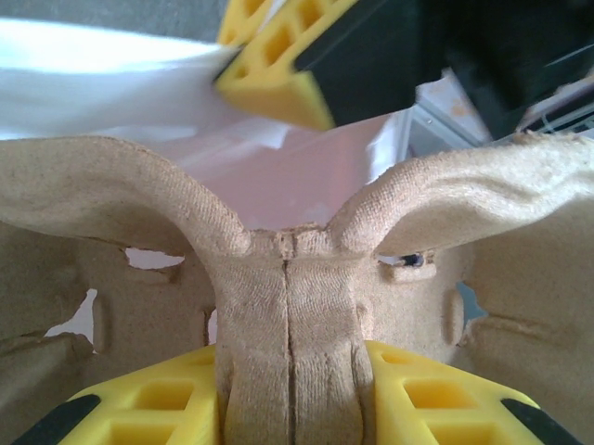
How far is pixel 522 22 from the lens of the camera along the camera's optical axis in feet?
0.309

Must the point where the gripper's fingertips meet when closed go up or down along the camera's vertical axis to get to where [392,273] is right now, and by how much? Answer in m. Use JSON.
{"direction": "up", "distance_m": 0.019}

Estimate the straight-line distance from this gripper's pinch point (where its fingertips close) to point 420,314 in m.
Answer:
0.049

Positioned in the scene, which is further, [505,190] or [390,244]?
[390,244]

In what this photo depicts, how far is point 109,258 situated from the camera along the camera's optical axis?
4.33 inches

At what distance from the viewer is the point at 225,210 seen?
0.066 meters

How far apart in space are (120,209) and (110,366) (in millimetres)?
58

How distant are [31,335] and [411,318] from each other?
11.7cm

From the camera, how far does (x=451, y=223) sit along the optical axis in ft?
0.285

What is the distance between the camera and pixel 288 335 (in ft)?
0.215

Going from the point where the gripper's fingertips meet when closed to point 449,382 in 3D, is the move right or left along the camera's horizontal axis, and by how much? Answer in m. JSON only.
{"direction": "right", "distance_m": 0.029}

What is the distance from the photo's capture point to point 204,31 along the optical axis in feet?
1.601

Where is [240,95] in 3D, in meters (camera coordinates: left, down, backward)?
(0.017, -0.042, -0.121)

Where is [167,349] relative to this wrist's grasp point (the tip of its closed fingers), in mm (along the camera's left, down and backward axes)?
(38, 3, -15)

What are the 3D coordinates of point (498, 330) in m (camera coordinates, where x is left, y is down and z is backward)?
(-0.072, 0.038, -0.127)

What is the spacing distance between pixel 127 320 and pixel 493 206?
0.345 feet

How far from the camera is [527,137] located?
77 millimetres

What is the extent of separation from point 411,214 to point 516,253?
6.2 cm

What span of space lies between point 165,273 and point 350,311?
62 millimetres

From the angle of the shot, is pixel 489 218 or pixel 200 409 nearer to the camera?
pixel 200 409

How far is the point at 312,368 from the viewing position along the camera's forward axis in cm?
6.4

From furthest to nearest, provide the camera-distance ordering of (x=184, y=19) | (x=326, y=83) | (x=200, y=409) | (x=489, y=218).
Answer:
(x=184, y=19)
(x=326, y=83)
(x=489, y=218)
(x=200, y=409)

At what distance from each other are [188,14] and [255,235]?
1.704ft

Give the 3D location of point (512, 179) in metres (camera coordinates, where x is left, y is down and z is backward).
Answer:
(-0.046, -0.009, -0.075)

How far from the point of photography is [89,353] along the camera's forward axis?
114mm

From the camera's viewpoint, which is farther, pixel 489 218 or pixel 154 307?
pixel 154 307

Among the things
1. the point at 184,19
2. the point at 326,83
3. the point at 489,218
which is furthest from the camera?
the point at 184,19
